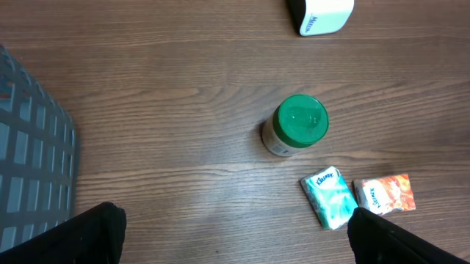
**Q: lateral offset of the orange tissue pack from the end effector's fingertips. (in metres)**
Right: 0.210m

**Q: lateral offset of the teal packet from the end effector's fingertips. (in metres)**
Right: 0.131m

**Determine if the end effector, advanced 0.1m along its pointing direction, would still be short of the orange tissue pack. Yes or no?**
Yes

**Determine if the end effector, advanced 0.4m along its pointing direction, would still be short of the teal packet. Yes or no?**
No

